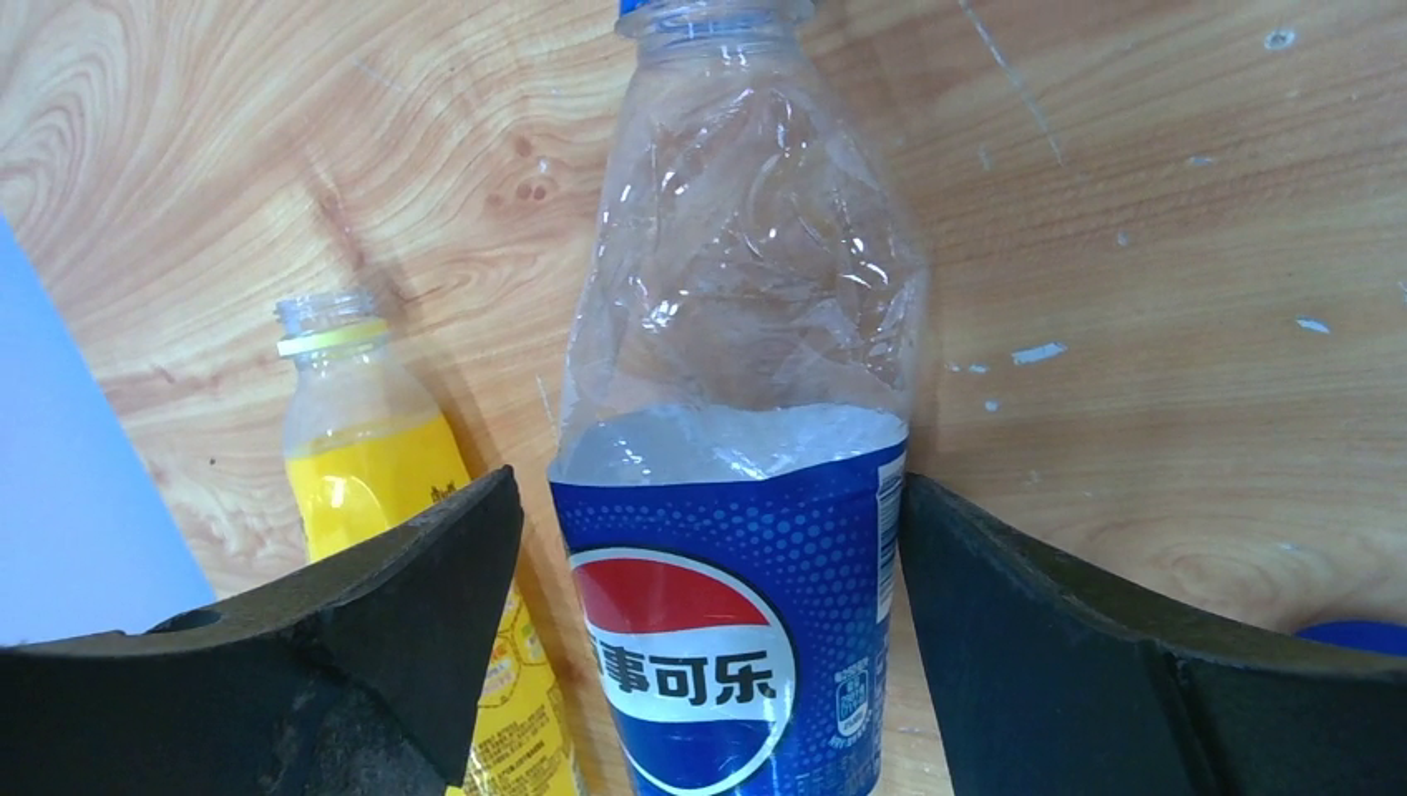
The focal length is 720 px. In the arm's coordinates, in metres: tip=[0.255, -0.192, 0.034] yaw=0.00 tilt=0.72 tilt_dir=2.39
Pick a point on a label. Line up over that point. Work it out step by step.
Label: pixel (735, 572)
Going straight down, the gripper lands at: (709, 488)
Gap right in the image ≈ 0.020 m
Gap up in the image ≈ 0.001 m
Image right, in the arm's axes = (cos(yaw), sin(yaw)) = (cos(0.00), sin(0.00)) = (1.000, 0.000)
Image up, in the arm's axes = (-sin(yaw), cos(yaw)) = (0.000, 1.000)
Move = gap right · image right + gap up · image up = 0.020 · (1.000, 0.000) + 0.001 · (0.000, 1.000) = (0.020, 0.001) m
Target = tip + move = (0.255, -0.192) + (0.020, 0.001) = (0.275, -0.191) m
Distance to move = √(0.020² + 0.001²) = 0.02002 m
Lined up to begin with (within 0.02 m)? 0.02002 ≥ 0.02, so no
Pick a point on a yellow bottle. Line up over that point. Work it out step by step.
Yellow bottle: pixel (374, 463)
Going straight down, the gripper lands at: (709, 488)
Gap right in the image ≈ -0.108 m
Gap up in the image ≈ -0.024 m (measured in the arm's xy plane; from this camera angle, the point appears above the landing spot)
Image right, in the arm's axes = (cos(yaw), sin(yaw)) = (cos(0.00), sin(0.00)) = (1.000, 0.000)
Image up, in the arm's axes = (-sin(yaw), cos(yaw)) = (0.000, 1.000)
Move = gap right · image right + gap up · image up = -0.108 · (1.000, 0.000) + (-0.024) · (0.000, 1.000) = (-0.108, -0.024) m
Target = tip + move = (0.255, -0.192) + (-0.108, -0.024) = (0.147, -0.216) m
Distance to move = √((-0.108)² + (-0.024)²) = 0.111 m
Lined up to begin with (within 0.02 m)? 0.111 ≥ 0.02, so no
